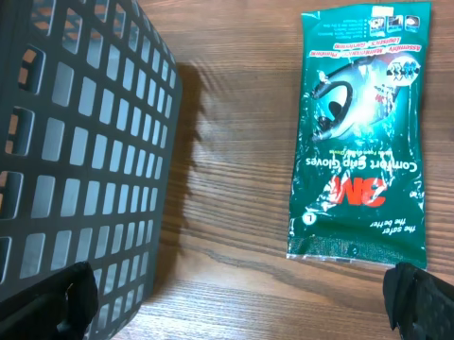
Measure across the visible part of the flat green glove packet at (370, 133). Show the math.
True span ≈ 12.6 cm
Endpoints: (298, 133), (419, 134)
Apparent span = √((419 − 298)² + (134 − 133)²) = 121 px
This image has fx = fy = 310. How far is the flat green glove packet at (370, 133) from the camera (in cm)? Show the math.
Depth = focal length × true span / apparent span = 310 × 12.6 / 121 = 32.3 cm
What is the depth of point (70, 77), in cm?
20.0
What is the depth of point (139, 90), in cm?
29.0
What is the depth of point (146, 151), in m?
0.316
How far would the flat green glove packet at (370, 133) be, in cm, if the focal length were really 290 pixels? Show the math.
Depth = focal length × true span / apparent span = 290 × 12.6 / 121 = 30.2 cm
